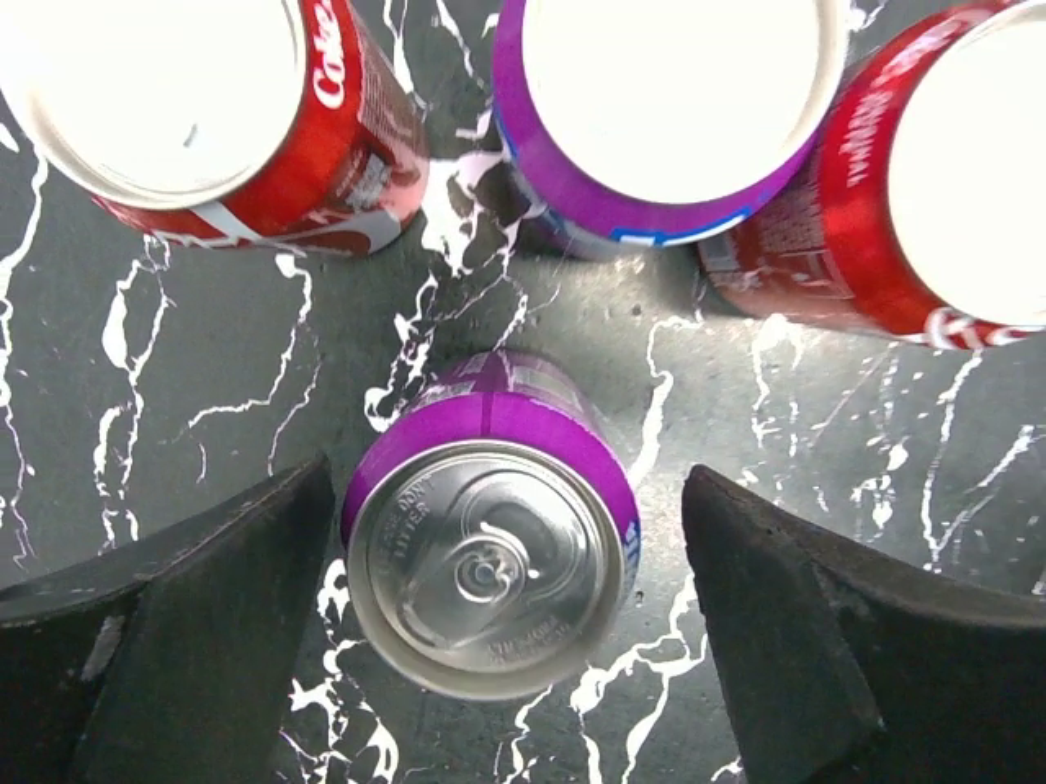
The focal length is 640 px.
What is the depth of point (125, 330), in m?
0.231
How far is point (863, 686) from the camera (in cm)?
7.2
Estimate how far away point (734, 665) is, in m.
0.113
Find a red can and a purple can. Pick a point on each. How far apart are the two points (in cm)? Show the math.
Red can: at (902, 237), depth ≈ 11.0 cm
Purple can: at (492, 515), depth ≈ 12.0 cm
Gap in the image plane ≈ 8.7 cm
Depth gap = 12.0 - 11.0 = 1.0 cm
Total distance = sqrt(gap in the image plane^2 + depth gap^2) = sqrt(8.7^2 + 1.0^2) = 8.8 cm
